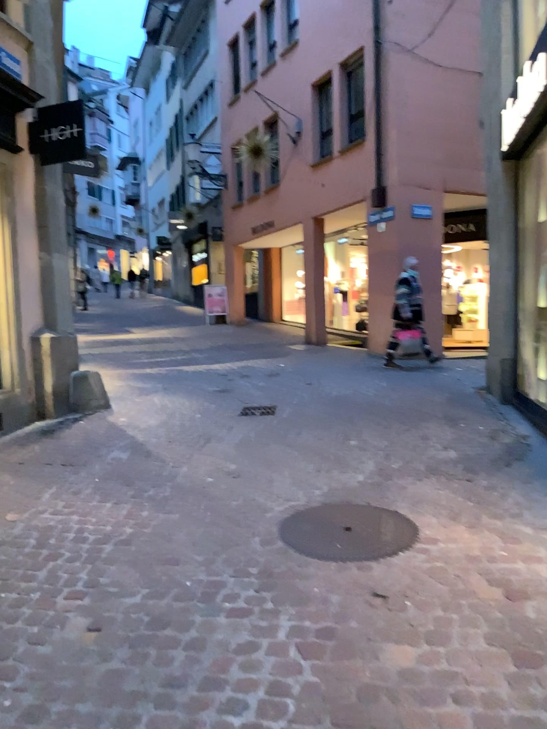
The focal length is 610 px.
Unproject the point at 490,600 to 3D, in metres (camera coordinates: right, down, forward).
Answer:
(0.84, 0.94, 2.33)

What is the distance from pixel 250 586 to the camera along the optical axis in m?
2.57

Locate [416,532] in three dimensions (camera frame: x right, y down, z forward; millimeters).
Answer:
(711, 871, 3004)

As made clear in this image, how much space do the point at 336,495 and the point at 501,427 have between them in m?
2.01

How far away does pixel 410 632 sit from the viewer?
2.16 metres

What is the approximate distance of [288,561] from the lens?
2789mm

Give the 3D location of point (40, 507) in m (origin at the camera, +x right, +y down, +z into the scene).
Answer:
(-1.38, 0.89, 3.60)

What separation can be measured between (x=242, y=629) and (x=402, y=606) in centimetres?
62

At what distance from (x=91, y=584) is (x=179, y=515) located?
79 centimetres

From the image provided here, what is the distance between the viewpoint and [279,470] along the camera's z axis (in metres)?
4.09

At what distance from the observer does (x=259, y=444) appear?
15.2ft

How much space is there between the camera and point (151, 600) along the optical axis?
2.49 meters

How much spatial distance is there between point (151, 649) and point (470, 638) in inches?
44.1

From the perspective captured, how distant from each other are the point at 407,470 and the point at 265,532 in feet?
4.15

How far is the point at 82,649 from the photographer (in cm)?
219

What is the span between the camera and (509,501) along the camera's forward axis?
334 centimetres

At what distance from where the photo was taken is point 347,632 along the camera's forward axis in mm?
2195
